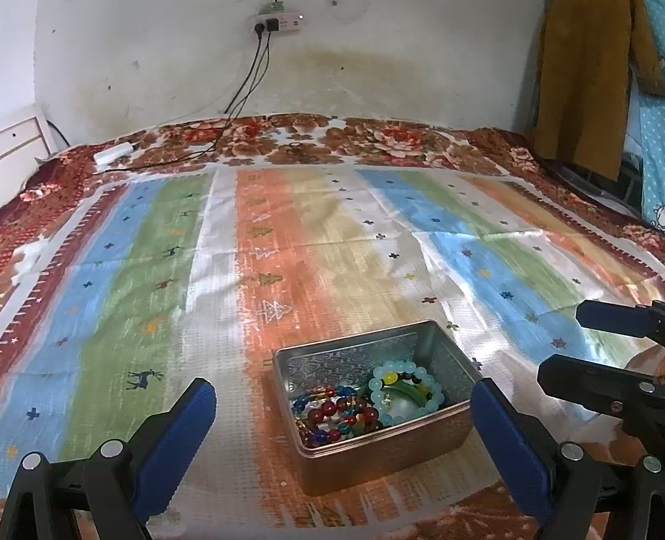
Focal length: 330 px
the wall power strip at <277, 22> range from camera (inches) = 33.6
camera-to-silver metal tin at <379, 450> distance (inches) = 7.2
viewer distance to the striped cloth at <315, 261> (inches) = 18.5
